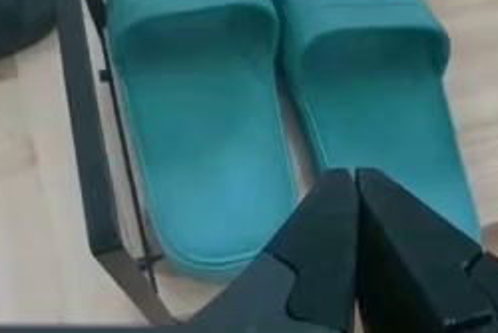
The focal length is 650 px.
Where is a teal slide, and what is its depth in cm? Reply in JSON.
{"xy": [194, 24], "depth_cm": 37.4}
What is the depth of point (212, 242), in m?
0.336
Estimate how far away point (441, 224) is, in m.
0.083
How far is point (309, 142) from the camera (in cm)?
38.2
